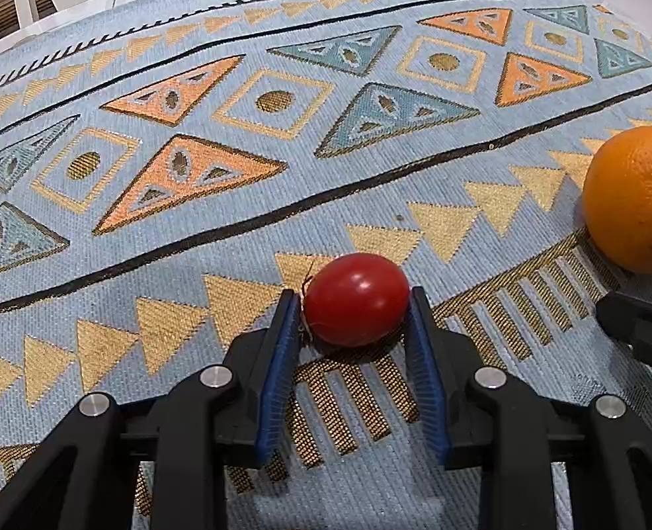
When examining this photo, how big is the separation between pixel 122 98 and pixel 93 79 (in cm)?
4.0

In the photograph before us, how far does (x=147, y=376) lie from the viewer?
122 millimetres

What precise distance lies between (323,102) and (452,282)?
107 millimetres

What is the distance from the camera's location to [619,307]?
0.12m

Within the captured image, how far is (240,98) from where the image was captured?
0.19 m

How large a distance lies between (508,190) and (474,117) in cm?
4.8

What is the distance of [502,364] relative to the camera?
0.397 ft

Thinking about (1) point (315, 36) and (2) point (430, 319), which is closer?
(2) point (430, 319)

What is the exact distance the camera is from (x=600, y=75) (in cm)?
20.3

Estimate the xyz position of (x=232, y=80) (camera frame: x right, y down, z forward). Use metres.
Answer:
(-0.050, -0.095, 0.194)

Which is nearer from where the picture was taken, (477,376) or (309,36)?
(477,376)

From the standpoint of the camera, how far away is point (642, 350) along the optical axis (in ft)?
0.33

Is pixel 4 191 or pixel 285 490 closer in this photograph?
pixel 285 490

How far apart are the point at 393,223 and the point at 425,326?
6.0 centimetres

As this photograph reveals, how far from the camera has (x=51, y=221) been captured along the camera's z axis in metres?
0.15

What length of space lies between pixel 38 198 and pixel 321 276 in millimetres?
147

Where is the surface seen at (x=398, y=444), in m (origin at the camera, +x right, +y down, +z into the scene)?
(0.020, 0.053, 0.110)

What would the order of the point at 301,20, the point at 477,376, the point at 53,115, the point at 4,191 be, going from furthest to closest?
the point at 301,20 → the point at 53,115 → the point at 4,191 → the point at 477,376

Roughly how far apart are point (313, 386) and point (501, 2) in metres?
0.30

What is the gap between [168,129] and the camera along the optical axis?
0.583 ft

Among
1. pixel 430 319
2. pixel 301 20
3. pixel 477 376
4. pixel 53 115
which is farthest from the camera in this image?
pixel 301 20

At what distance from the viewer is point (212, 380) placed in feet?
0.26

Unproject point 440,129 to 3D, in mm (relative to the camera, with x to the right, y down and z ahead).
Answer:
(53, -62, 176)
